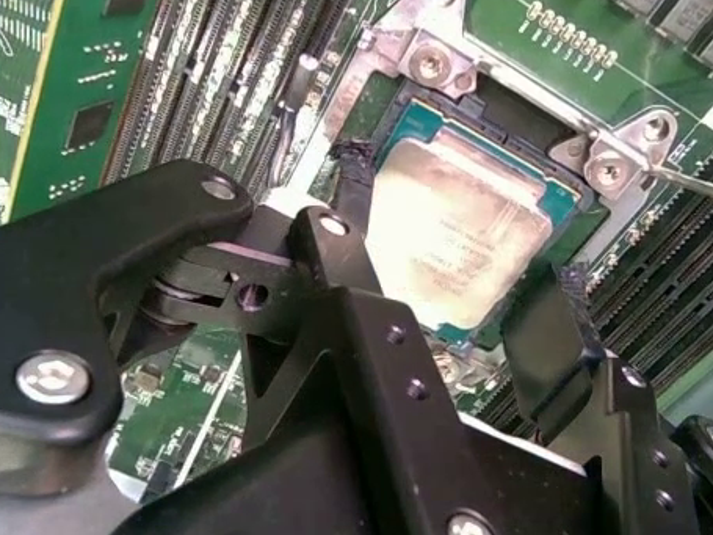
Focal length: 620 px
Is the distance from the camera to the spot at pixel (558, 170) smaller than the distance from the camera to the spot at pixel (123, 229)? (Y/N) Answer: N
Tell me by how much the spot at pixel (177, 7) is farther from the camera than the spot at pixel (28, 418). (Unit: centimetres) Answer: 7.3 cm
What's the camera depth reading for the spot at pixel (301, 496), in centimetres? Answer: 6.5 cm
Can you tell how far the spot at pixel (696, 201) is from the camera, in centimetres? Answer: 13.9 cm
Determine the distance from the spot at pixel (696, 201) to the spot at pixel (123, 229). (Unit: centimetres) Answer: 12.2 cm
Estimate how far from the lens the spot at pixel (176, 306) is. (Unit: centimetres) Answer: 10.0 cm
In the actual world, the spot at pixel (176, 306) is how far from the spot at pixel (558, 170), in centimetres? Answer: 8.9 cm
